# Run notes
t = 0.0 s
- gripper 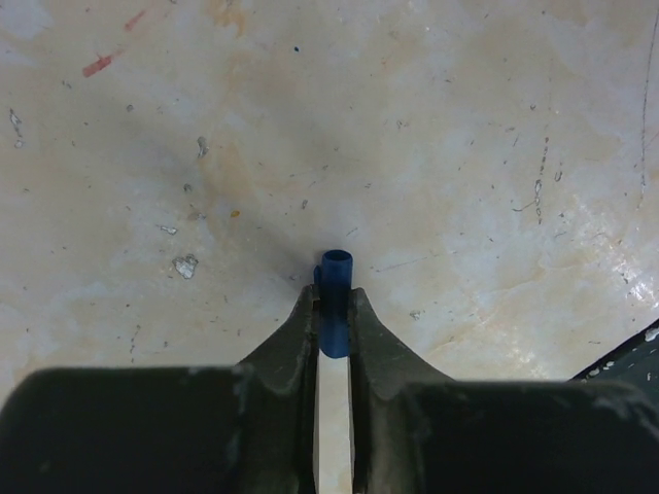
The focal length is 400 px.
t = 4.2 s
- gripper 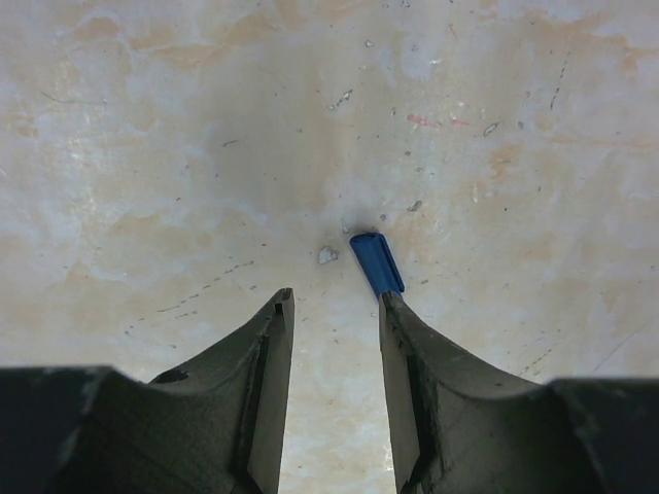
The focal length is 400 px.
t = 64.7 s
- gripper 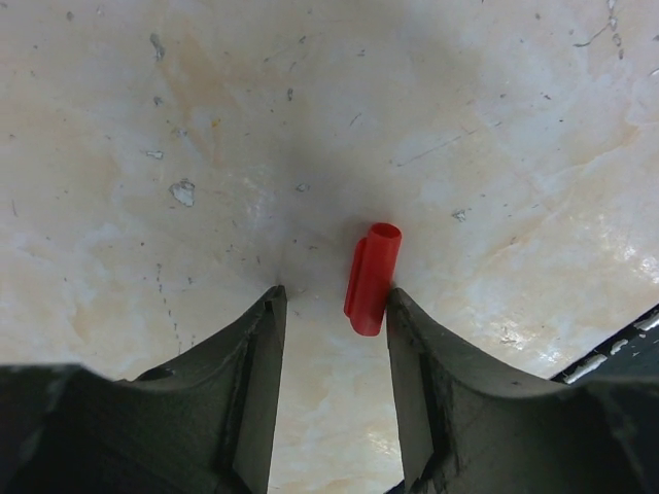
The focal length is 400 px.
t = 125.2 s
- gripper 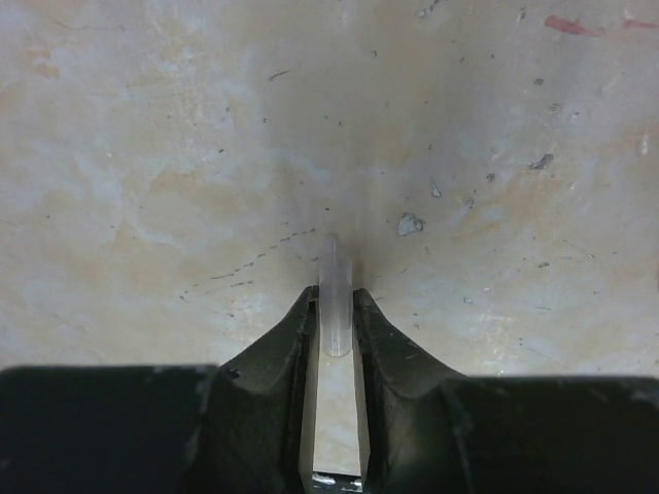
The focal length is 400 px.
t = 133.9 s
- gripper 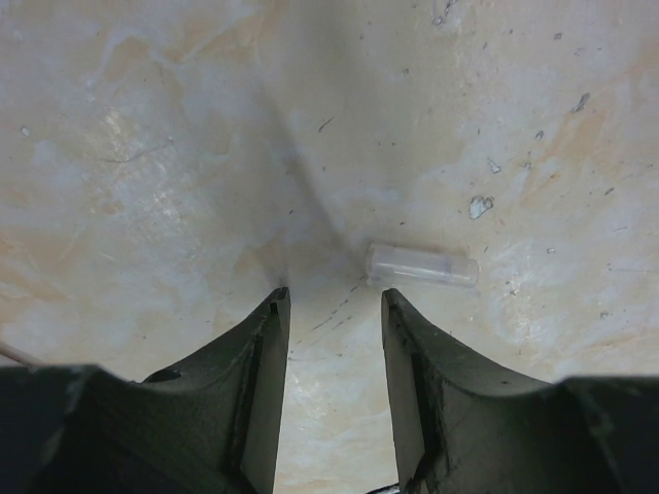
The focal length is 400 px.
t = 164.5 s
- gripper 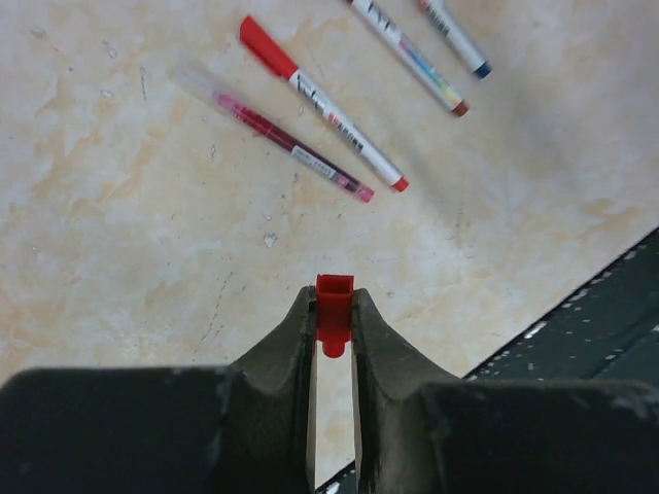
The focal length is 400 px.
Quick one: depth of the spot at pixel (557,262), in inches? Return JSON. {"estimate_in": 11.6}
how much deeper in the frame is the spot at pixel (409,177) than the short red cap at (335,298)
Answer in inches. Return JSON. {"estimate_in": 5.4}
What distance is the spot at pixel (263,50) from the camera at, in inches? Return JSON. {"estimate_in": 9.4}
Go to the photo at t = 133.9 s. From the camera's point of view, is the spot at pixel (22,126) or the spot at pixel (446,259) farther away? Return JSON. {"estimate": "spot at pixel (446,259)"}
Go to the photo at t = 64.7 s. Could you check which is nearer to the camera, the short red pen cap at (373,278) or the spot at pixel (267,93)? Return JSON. {"estimate": "spot at pixel (267,93)"}
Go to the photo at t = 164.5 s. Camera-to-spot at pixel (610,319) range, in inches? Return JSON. {"estimate_in": 12.0}
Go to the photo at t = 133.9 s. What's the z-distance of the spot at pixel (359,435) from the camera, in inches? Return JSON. {"estimate_in": 8.1}
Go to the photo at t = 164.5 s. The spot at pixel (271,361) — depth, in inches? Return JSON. {"estimate_in": 3.2}
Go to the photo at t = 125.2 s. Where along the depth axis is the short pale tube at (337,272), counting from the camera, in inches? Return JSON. {"estimate_in": 5.8}
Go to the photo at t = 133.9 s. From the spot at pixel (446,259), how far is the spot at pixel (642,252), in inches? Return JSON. {"estimate_in": 3.2}
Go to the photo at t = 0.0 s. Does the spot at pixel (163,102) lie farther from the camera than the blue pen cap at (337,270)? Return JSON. {"estimate": false}
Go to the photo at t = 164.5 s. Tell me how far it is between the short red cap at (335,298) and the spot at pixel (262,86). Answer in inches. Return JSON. {"estimate_in": 6.7}
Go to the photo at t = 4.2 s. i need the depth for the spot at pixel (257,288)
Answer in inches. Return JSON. {"estimate_in": 7.1}
